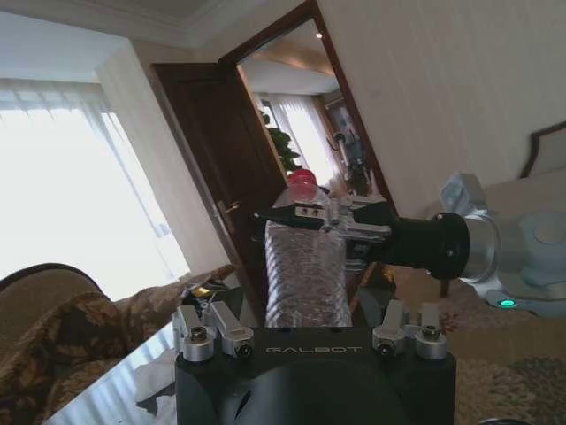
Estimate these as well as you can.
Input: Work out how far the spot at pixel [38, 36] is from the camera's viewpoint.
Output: 75.8 in
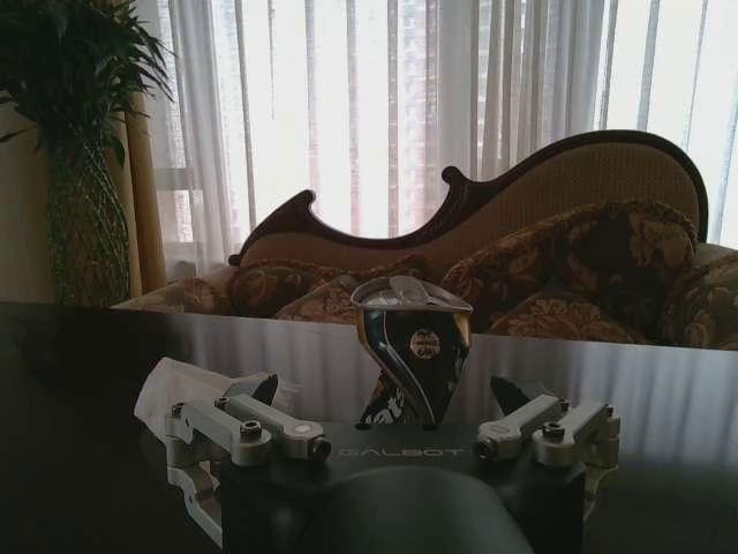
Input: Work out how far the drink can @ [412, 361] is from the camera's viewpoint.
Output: 7.2 in
